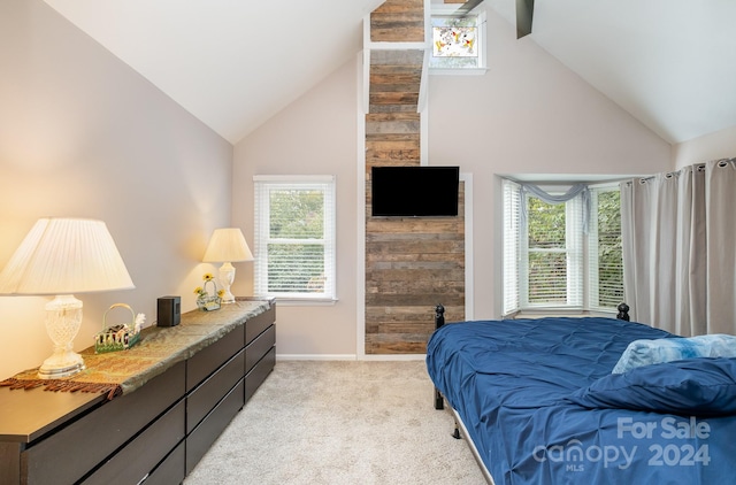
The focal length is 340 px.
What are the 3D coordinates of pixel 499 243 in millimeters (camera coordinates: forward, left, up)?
(4047, -1585, -7)

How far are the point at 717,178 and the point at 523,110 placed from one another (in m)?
1.89

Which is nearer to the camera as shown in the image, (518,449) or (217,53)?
(518,449)

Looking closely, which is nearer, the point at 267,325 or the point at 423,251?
the point at 267,325

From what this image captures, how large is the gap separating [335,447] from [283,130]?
10.7ft

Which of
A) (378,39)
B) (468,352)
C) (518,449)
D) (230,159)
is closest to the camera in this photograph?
(518,449)

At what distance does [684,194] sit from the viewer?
3.32m

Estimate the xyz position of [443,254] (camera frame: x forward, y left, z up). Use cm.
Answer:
(395, -89, -14)

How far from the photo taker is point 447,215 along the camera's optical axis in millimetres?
3840

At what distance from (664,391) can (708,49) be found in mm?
3191

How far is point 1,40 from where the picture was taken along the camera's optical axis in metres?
1.42

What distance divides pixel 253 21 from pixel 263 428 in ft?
9.87

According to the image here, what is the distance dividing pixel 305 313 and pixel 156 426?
2350 mm

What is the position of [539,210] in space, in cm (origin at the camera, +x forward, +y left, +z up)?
(446, -228, 42)

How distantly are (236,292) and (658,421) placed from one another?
3773 millimetres

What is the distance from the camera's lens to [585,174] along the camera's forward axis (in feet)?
13.1

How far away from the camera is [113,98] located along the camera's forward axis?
6.71 ft

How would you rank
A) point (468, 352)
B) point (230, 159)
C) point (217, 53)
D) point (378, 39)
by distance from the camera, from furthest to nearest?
point (230, 159) → point (378, 39) → point (217, 53) → point (468, 352)

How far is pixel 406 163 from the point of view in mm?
3936

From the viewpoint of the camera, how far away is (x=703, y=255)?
3.18 metres

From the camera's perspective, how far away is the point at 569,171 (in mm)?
3979

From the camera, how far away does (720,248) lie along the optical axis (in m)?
3.03

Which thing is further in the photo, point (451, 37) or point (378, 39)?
point (451, 37)
